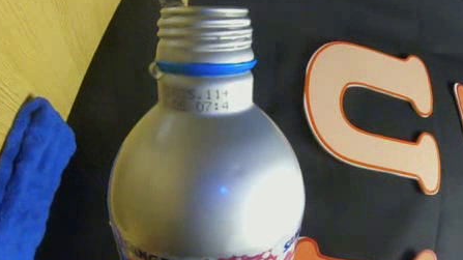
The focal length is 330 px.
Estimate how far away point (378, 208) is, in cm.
44.6
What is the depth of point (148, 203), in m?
0.084
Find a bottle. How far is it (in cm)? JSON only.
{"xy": [207, 197], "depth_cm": 8.0}
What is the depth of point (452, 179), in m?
0.497
